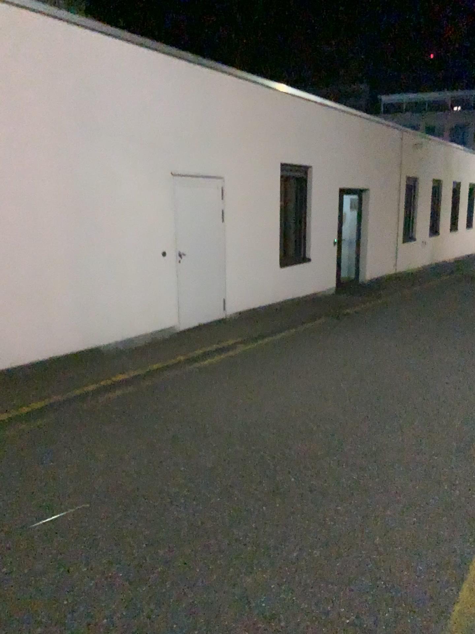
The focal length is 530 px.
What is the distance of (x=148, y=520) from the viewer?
2742 millimetres

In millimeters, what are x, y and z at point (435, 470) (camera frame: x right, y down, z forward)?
(1226, 988, 3258)

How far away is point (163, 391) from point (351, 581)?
281cm

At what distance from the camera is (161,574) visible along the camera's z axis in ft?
7.58

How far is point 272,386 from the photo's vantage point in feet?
16.0

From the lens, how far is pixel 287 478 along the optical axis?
317cm

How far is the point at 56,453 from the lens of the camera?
3559 millimetres

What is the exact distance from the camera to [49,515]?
280 centimetres

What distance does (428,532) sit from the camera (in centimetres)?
261

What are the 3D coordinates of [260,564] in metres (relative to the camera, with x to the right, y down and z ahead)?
(0.10, 1.14, 2.38)

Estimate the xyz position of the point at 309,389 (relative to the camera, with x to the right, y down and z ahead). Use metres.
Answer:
(0.66, 0.71, 4.80)

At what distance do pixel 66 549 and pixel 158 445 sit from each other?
3.91 ft

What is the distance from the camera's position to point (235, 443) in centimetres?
367

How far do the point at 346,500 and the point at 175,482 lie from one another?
0.99 m

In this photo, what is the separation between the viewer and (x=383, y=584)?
224cm

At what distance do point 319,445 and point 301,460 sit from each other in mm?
269
